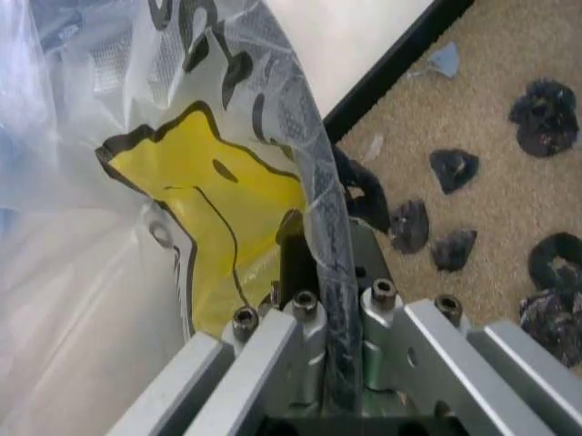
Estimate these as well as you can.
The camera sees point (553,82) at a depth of 36.2 cm.
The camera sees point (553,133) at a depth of 34.7 cm.
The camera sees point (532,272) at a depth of 32.2 cm.
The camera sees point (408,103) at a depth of 47.4 cm.
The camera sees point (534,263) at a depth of 32.3 cm.
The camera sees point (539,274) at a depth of 31.8 cm.
